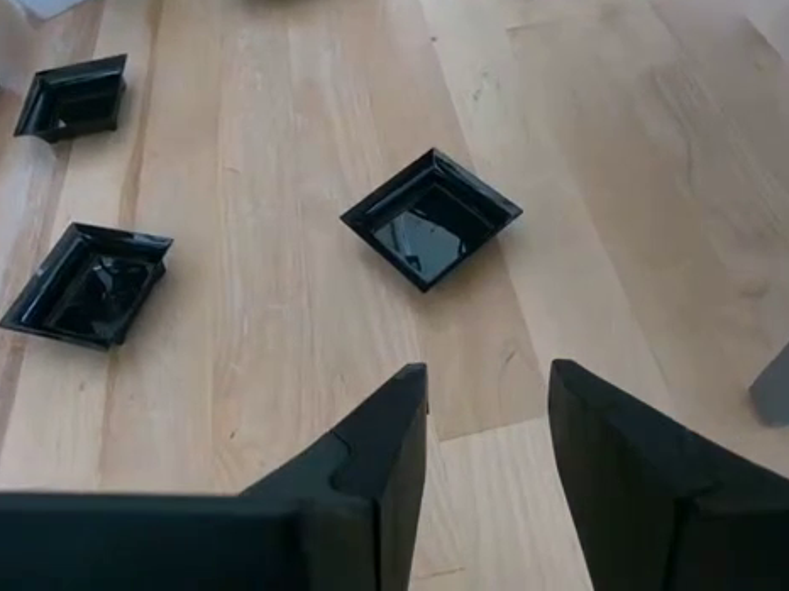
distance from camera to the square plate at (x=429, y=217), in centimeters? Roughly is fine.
~27 cm
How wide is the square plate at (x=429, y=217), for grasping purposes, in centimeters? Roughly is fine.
~6 cm
